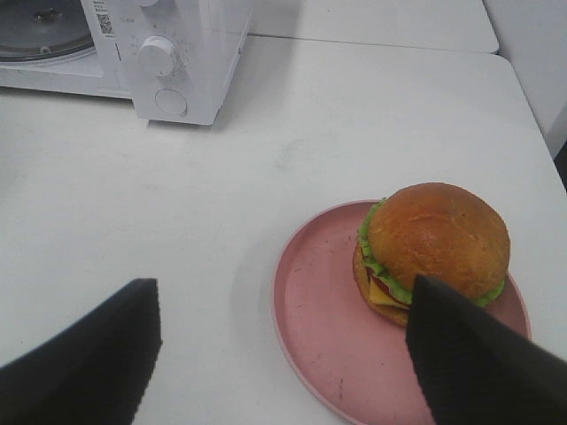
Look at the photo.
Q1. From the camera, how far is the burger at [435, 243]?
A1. ~31.6 centimetres

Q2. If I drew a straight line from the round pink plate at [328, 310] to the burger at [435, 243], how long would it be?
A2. ~11.7 centimetres

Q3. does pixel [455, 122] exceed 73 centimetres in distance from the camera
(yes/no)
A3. no

